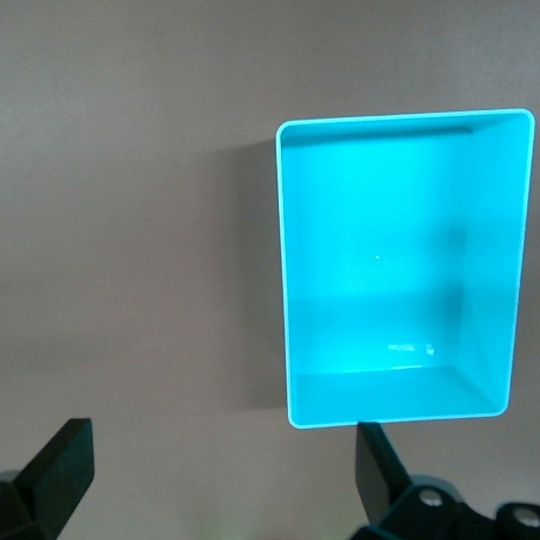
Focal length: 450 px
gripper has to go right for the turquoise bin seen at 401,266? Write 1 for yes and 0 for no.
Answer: 1
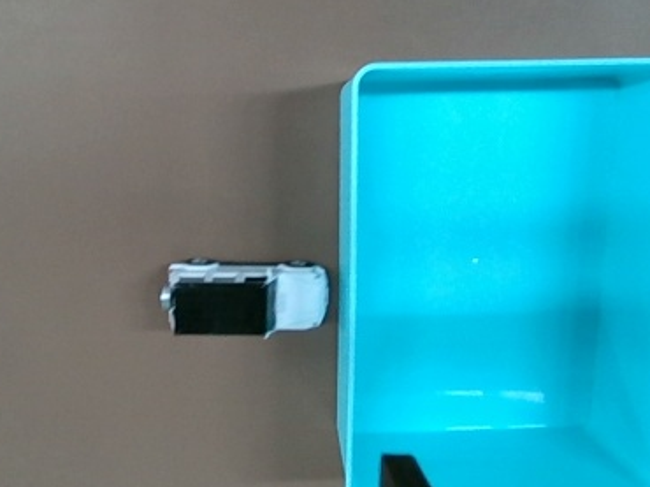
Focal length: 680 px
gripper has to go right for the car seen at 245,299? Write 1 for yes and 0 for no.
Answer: 1
